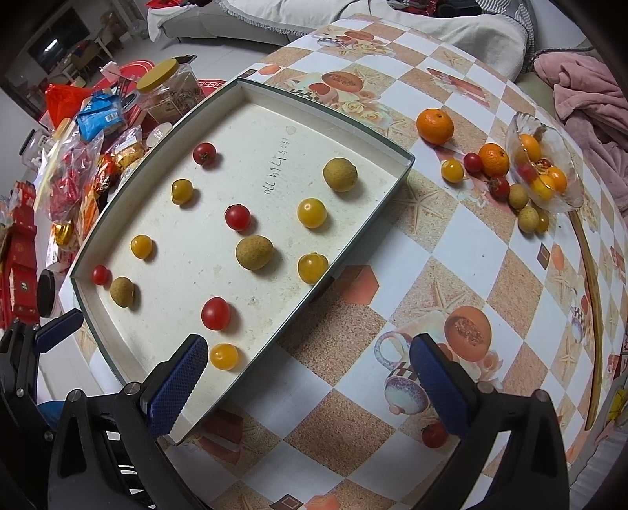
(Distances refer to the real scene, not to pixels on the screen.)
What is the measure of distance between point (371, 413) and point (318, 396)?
1.72 inches

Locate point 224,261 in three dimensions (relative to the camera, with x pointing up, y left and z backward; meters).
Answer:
(0.005, 0.066, -0.183)

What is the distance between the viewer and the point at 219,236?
0.188 metres

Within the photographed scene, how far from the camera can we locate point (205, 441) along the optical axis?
0.515ft

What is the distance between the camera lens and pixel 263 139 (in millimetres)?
207

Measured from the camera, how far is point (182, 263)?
186mm

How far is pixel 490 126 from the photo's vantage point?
0.648 ft

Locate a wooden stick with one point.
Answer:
[593,298]

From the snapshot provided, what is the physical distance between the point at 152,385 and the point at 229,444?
0.458 ft

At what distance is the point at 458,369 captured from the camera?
0.074 m

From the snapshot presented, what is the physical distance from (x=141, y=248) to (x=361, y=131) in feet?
0.703

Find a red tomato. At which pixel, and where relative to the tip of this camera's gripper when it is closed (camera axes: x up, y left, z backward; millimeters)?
(434, 434), offset (-101, -103, -14)

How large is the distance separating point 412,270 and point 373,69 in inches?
10.47

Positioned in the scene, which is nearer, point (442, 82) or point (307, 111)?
point (307, 111)

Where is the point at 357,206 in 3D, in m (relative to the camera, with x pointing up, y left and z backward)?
(0.049, -0.039, -0.185)

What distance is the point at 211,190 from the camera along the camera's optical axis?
0.652 ft

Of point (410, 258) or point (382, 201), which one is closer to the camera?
point (382, 201)

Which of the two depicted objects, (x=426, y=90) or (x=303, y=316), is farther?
(x=426, y=90)

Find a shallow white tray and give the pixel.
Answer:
(165, 353)

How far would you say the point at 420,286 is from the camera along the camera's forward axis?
17.1cm
